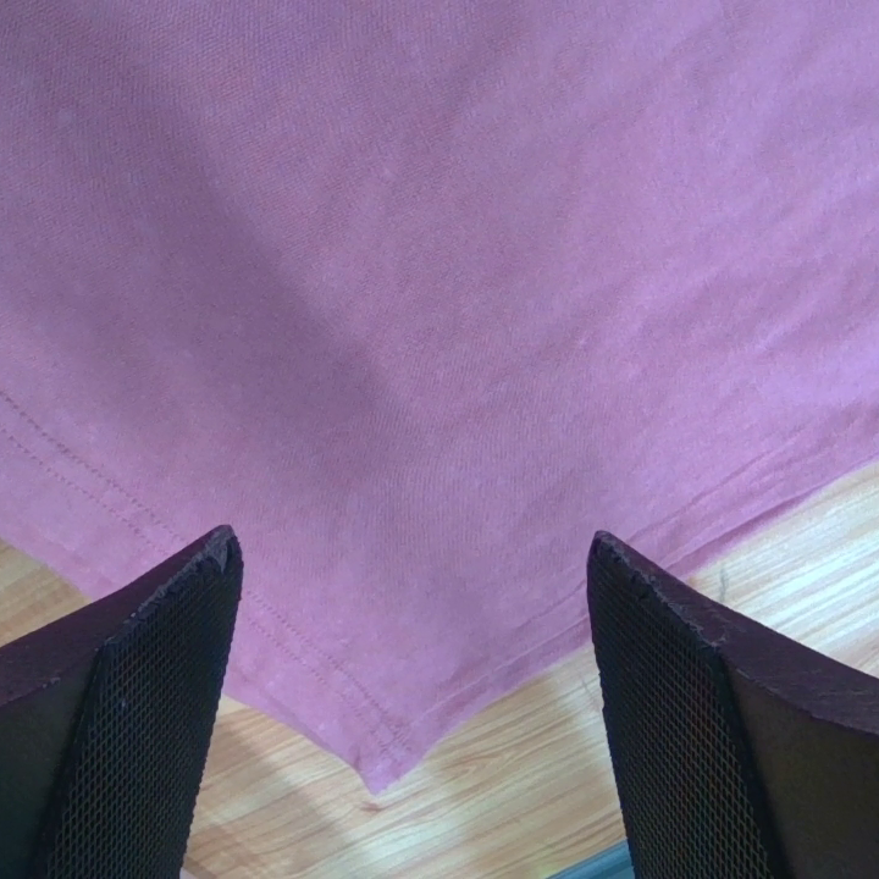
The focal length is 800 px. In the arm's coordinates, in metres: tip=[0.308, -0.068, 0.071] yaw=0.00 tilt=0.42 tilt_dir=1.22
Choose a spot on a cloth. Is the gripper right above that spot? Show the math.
Cloth: at (429, 285)
Going straight down, the gripper lands at: (375, 408)
Error right in the image ≈ 0.014 m
Error up in the image ≈ 0.032 m
Image right, in the arm's axes = (cos(yaw), sin(yaw)) = (cos(0.00), sin(0.00)) = (1.000, 0.000)
Image up, in the arm's axes = (-sin(yaw), cos(yaw)) = (0.000, 1.000)
Move = error right × image right + error up × image up = 0.014 × (1.000, 0.000) + 0.032 × (0.000, 1.000) = (0.014, 0.032) m
Goal = tip + move = (0.308, -0.068) + (0.014, 0.032) = (0.322, -0.036) m
Length of the move = √(0.014² + 0.032²) = 0.035 m
Lined up (within 0.02 m)? 0.035 ≥ 0.02, so no
